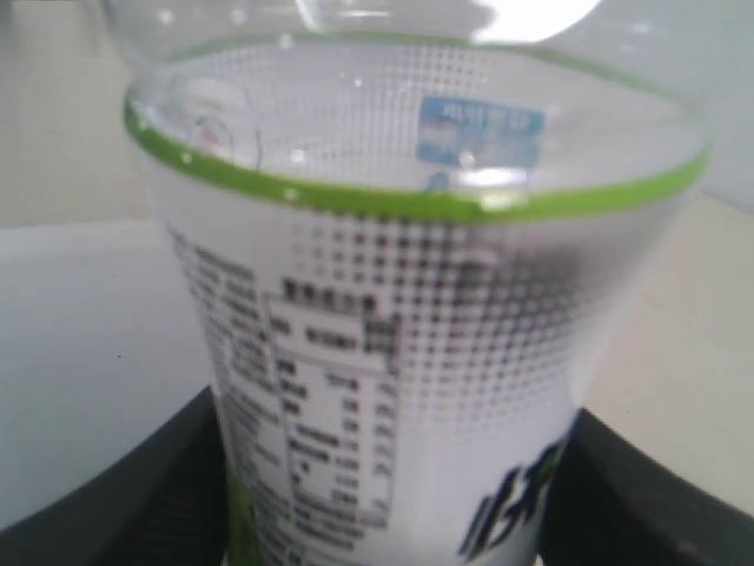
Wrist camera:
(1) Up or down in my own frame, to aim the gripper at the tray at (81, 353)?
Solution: down
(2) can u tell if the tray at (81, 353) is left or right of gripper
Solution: left
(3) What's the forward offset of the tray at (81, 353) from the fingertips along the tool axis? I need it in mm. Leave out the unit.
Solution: 114
